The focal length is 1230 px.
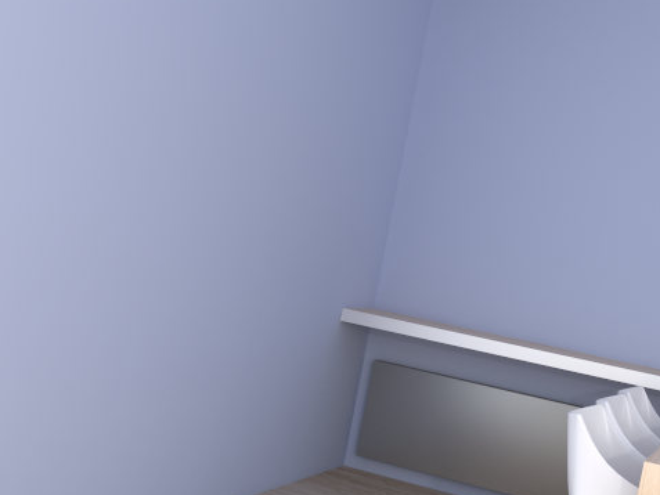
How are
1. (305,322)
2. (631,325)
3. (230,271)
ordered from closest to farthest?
(230,271), (305,322), (631,325)

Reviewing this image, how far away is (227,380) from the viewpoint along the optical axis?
4.87 m

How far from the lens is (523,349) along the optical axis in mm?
5610

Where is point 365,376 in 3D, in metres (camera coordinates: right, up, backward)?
(0.19, -0.67, -6.36)

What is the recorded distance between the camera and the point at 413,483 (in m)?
6.24

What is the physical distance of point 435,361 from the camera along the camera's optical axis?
245 inches

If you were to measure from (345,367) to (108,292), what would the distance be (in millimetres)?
2382

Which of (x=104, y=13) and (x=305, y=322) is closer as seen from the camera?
(x=104, y=13)

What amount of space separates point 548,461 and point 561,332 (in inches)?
24.9

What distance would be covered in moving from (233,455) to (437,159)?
2.03m

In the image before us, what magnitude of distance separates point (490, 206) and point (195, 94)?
2345 millimetres

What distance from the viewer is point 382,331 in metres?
6.35

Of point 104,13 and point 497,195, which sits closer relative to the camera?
point 104,13

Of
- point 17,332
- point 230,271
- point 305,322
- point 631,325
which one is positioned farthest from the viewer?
point 631,325

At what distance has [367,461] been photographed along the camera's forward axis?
634 cm

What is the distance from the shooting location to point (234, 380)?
16.2 feet

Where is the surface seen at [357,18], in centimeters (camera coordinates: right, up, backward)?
(12, 100, -545)

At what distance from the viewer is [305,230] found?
17.5ft

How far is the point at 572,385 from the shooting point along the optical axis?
5979 mm

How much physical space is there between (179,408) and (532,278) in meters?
2.25

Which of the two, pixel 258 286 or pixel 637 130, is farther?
pixel 637 130

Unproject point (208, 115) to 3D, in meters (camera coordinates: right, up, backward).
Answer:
(-0.43, 0.46, -4.33)

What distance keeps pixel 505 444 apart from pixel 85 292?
2.86m
